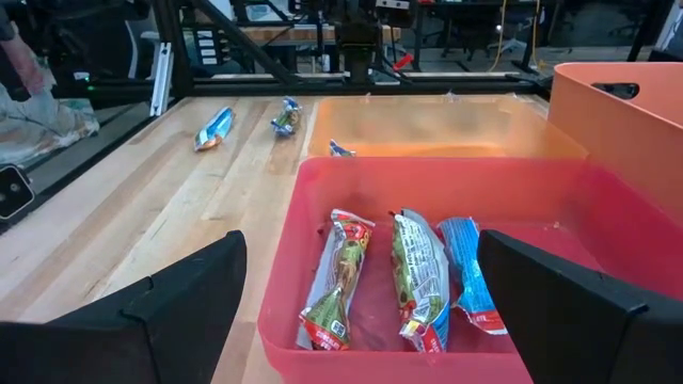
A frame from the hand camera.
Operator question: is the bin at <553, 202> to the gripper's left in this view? no
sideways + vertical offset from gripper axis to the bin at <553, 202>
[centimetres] 18 centimetres right, 6 centimetres down
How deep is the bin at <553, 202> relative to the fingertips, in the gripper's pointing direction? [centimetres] 19 centimetres
